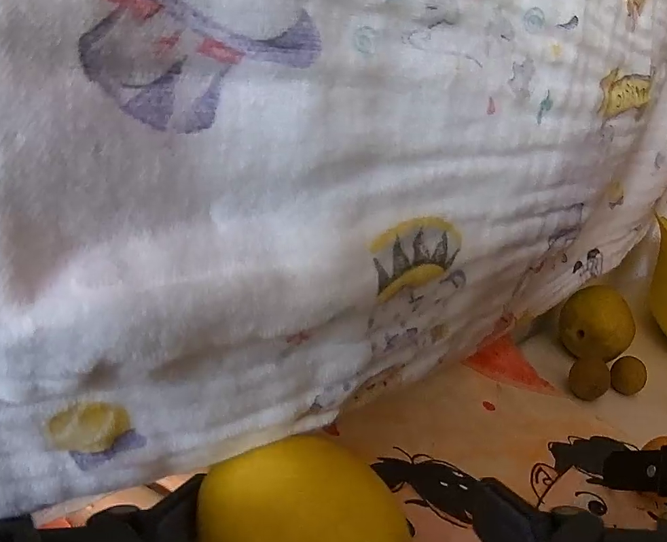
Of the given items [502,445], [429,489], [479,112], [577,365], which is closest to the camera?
[479,112]

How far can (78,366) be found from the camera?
0.07m

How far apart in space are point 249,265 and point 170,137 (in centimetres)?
2.6

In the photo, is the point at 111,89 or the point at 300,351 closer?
the point at 111,89

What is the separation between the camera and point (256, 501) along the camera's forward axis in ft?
0.34

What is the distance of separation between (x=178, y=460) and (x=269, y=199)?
5.7 centimetres

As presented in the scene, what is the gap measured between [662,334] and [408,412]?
322 millimetres

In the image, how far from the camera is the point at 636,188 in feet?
0.93

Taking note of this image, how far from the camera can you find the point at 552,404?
25.6 centimetres

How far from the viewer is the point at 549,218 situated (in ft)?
0.56

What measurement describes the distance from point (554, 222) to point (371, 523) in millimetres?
126

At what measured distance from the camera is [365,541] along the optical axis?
0.10 m

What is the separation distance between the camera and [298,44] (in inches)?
2.96

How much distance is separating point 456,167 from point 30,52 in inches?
3.62

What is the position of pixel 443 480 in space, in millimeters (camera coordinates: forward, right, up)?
(187, 44, -83)

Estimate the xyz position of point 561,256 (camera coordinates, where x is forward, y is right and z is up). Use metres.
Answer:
(0.241, 0.116, 0.011)

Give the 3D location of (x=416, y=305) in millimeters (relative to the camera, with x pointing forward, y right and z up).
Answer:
(127, 21, -8)

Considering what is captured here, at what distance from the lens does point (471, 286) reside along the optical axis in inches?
5.82

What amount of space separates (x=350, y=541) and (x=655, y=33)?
8.98 inches

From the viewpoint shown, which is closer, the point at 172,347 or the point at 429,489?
the point at 172,347

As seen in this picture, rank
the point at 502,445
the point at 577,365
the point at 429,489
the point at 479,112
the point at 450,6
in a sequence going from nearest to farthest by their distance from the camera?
the point at 450,6 < the point at 479,112 < the point at 429,489 < the point at 502,445 < the point at 577,365

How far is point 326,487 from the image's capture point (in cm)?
10.9

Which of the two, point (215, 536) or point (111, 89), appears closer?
point (111, 89)
